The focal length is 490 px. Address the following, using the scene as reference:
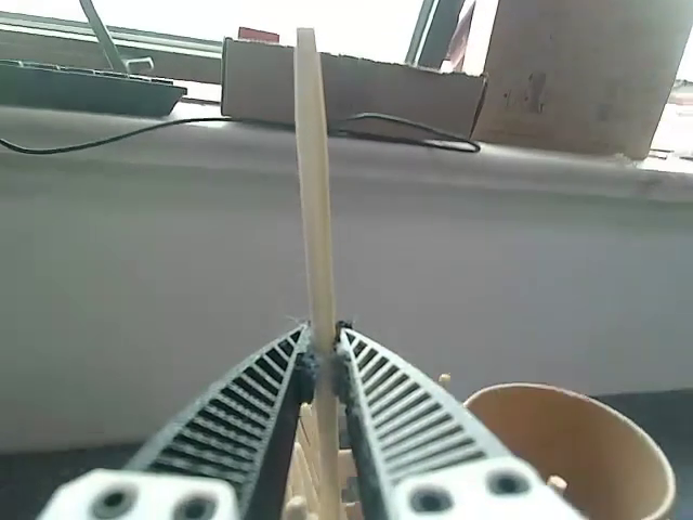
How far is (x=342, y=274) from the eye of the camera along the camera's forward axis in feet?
1.36

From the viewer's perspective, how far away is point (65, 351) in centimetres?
37.9

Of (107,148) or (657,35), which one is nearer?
(107,148)

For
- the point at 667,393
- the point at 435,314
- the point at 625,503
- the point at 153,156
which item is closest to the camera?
the point at 625,503

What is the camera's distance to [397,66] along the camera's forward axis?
1.061ft

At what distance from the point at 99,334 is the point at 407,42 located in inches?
21.92

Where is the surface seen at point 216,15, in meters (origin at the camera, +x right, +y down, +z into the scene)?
(-0.163, -0.307, 0.617)

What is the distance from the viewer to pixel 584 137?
0.45 meters

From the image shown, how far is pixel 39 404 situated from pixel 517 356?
42.5 centimetres

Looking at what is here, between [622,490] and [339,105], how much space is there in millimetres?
264

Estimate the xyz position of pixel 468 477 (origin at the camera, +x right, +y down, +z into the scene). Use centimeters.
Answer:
(1.9, 3.4, 7.6)

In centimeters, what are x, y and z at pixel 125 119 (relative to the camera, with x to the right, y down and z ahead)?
(-13.3, -8.4, 29.5)

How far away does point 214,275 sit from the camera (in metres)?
0.39

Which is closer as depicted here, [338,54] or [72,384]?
[338,54]

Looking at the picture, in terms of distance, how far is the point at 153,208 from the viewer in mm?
360

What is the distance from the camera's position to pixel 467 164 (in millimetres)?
363

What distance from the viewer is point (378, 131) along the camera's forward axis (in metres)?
0.34

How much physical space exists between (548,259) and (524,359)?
10.7 centimetres

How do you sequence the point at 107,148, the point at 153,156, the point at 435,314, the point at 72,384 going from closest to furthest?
the point at 107,148, the point at 153,156, the point at 72,384, the point at 435,314

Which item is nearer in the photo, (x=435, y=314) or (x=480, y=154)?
(x=480, y=154)

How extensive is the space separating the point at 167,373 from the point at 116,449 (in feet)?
0.25

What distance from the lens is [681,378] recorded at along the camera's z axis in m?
0.55

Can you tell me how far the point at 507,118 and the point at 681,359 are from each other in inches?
13.45
